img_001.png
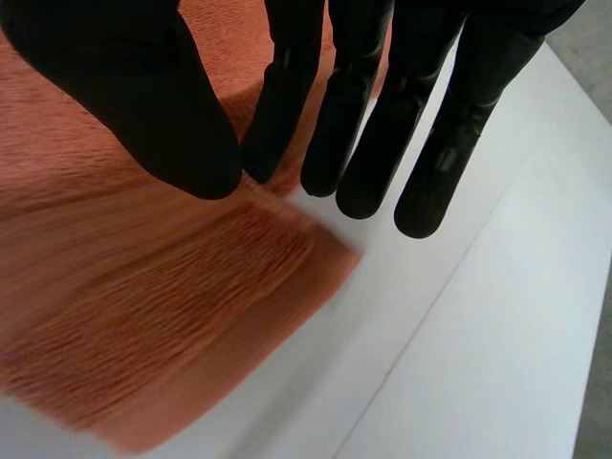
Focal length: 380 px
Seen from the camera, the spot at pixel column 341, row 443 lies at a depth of 16 cm.
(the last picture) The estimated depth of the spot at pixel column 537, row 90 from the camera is 42 cm.
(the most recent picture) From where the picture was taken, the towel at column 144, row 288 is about 15 cm away.
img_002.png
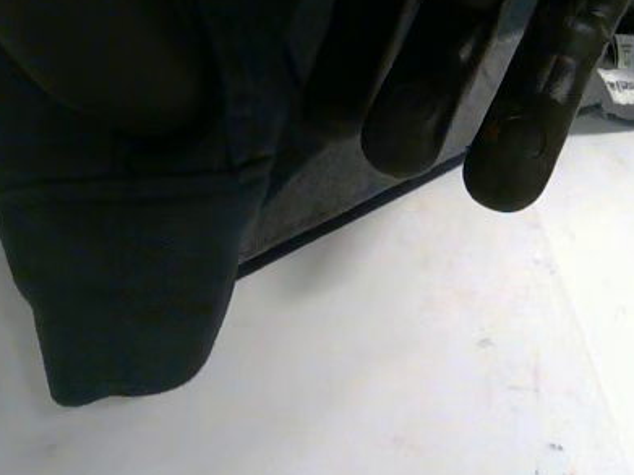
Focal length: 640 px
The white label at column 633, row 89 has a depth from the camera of 27 cm.
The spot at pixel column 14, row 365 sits 13 cm from the camera.
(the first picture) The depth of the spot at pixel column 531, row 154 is 35 cm.
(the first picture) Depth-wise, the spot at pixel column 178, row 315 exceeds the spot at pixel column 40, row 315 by 2 cm.
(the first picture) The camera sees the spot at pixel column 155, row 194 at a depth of 16 cm.
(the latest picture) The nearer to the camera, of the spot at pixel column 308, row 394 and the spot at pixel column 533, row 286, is the spot at pixel column 308, row 394.
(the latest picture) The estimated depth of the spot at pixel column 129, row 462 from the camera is 14 cm.
